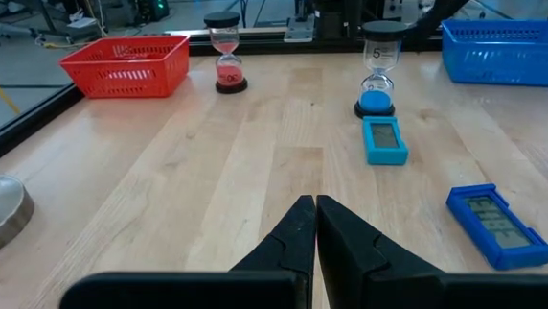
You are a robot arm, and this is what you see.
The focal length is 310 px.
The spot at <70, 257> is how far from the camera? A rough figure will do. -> 23 cm
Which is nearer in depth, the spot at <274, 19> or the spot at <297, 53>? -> The spot at <297, 53>
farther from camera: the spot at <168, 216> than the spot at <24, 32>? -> No
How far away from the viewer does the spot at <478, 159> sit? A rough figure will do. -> 28 cm
